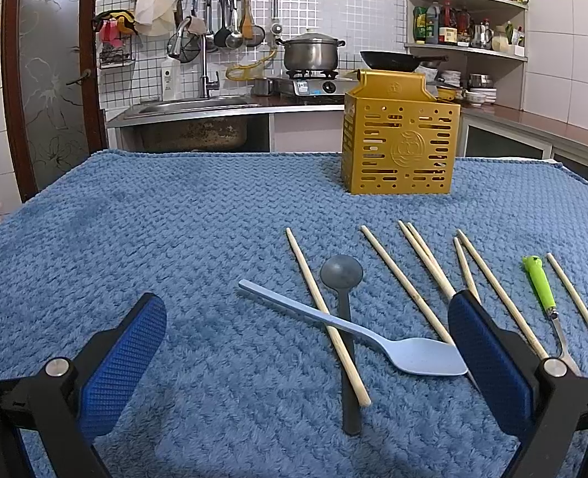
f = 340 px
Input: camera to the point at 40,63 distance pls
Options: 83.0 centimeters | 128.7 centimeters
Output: 128.7 centimeters
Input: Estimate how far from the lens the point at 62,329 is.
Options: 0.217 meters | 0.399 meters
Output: 0.217 meters
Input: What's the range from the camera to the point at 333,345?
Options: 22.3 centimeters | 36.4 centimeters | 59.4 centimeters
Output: 22.3 centimeters
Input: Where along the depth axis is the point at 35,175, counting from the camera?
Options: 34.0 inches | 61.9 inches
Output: 61.9 inches
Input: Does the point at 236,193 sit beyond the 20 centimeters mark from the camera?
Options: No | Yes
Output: Yes
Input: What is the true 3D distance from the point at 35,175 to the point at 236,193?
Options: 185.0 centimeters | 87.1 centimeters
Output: 185.0 centimeters
